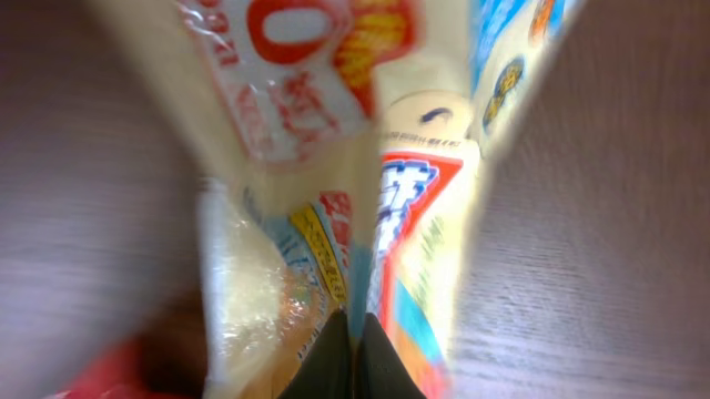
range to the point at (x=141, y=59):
14.3 cm
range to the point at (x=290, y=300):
17.1 cm
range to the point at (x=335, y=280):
16.8 cm
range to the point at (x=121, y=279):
17.3 cm
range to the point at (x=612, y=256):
16.6 cm
